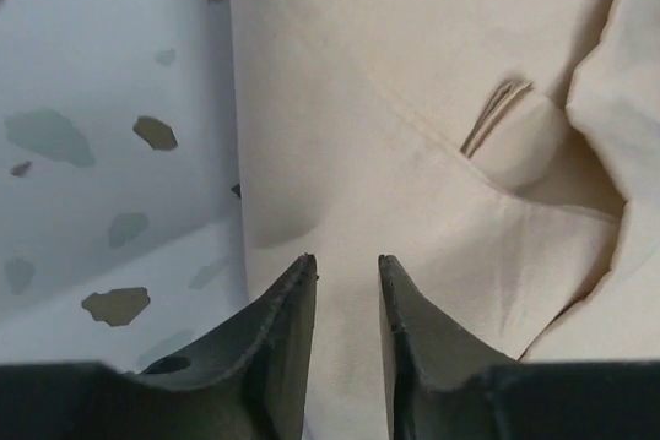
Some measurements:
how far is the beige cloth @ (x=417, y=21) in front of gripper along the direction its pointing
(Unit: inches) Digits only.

3.5

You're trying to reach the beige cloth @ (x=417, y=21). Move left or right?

right

